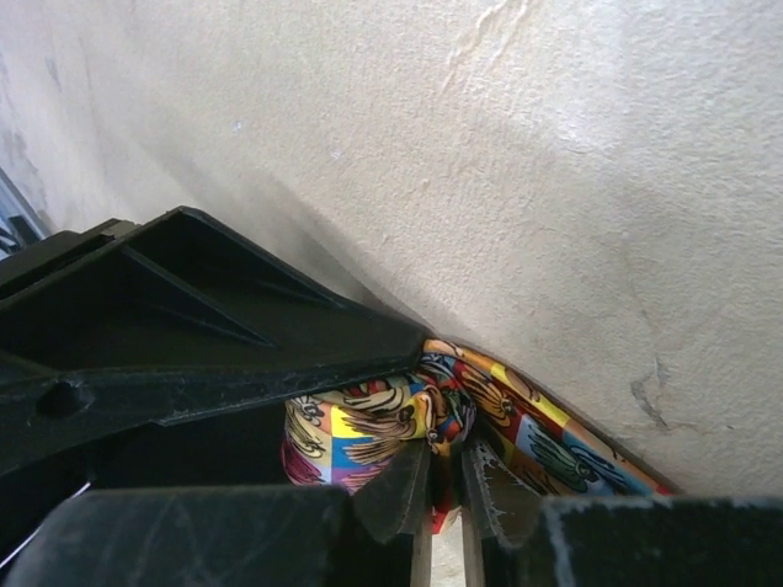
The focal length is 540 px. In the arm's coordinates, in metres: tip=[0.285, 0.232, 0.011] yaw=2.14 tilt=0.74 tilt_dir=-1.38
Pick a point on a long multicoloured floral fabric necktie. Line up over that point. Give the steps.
Long multicoloured floral fabric necktie: at (464, 393)
Where the gripper would land: (448, 430)
Error right in the image ≈ 0.003 m
Error up in the image ≈ 0.012 m
Image right, in the arm's axes = (cos(yaw), sin(yaw)) = (cos(2.14), sin(2.14)) = (-0.539, 0.842)
Image up, in the arm's axes = (-sin(yaw), cos(yaw)) = (-0.842, -0.539)
Move = error right * image right + error up * image up = 0.003 * (-0.539, 0.842) + 0.012 * (-0.842, -0.539) = (-0.012, -0.004) m
New position = tip + move = (0.285, 0.232) + (-0.012, -0.004) = (0.273, 0.228) m
Length of the move = sqrt((-0.012)^2 + (-0.004)^2) = 0.013 m
Lined up to begin with (within 0.02 m)? 0.013 < 0.02, so yes
